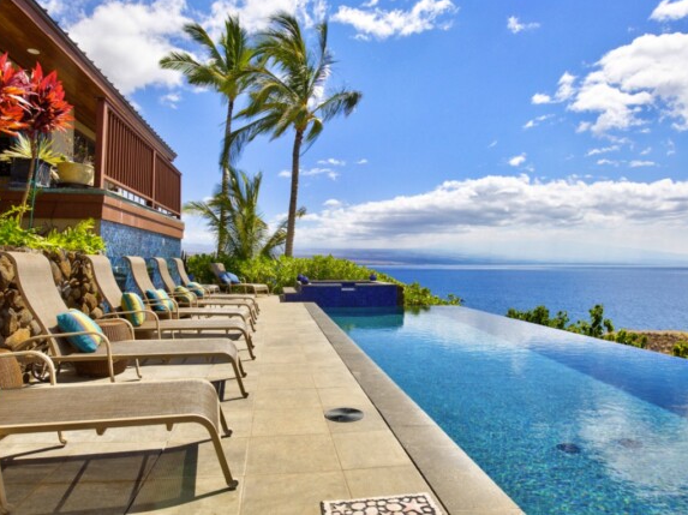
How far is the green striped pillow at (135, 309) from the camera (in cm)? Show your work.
Endpoints: (124, 291), (141, 324)
Physical size ≈ 38.0 cm
Size in pixels = √((141 - 124)² + (324 - 291)²) = 37 px
Focal length ≈ 500 px
Distance from the camera = focal length · physical size / size in pixels = 500 · 38.0 / 37 = 513.5 cm
